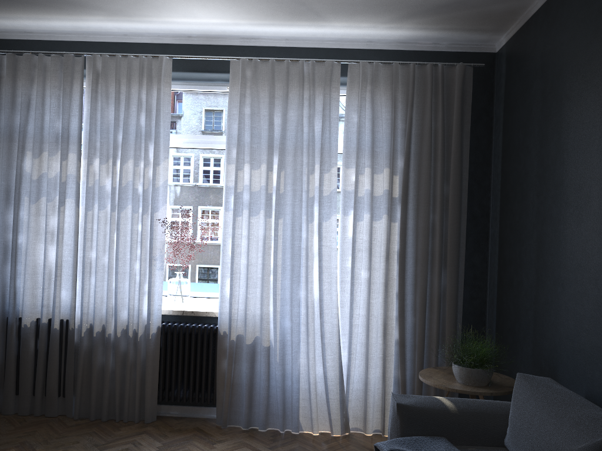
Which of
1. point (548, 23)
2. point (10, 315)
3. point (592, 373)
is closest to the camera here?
point (592, 373)

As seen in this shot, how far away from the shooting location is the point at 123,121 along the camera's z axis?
3978 millimetres

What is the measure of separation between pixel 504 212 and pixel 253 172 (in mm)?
1853

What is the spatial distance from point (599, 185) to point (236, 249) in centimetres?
239

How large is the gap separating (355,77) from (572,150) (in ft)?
5.61

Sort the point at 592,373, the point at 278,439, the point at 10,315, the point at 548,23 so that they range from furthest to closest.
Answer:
the point at 10,315, the point at 278,439, the point at 548,23, the point at 592,373

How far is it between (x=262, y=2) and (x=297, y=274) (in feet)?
6.23

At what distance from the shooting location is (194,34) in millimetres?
4074

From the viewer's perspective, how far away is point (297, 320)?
12.6ft

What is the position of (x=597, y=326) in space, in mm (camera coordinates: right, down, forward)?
(1406, 442, 2476)

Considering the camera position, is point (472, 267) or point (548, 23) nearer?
point (548, 23)

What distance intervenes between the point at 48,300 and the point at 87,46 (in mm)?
2034

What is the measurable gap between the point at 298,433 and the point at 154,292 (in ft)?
4.92

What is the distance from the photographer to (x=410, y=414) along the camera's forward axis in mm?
2718

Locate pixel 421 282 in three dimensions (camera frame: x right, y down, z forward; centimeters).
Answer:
(89, 36, 385)

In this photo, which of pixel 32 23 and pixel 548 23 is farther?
pixel 32 23

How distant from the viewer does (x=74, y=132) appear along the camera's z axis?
158 inches

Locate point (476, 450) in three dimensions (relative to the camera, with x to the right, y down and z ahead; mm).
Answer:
(865, 1071, 2571)

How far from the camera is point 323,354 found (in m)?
3.83

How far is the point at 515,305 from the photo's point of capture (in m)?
3.48

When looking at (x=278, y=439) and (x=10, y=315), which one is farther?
(x=10, y=315)

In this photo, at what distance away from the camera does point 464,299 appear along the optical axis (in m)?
4.05

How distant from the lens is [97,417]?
395cm
